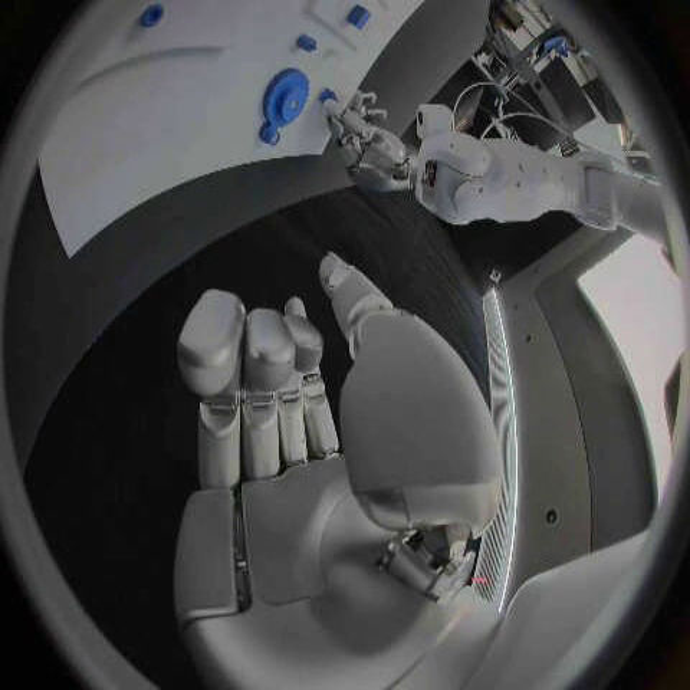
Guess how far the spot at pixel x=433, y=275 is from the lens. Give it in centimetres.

154.4 cm

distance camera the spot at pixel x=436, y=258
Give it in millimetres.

1678 mm

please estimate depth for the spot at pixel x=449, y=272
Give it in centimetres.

177.9 cm

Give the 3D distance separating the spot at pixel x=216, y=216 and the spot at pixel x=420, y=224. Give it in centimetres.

192.3 cm

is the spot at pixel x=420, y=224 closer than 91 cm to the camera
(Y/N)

N

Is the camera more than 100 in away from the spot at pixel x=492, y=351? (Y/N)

N

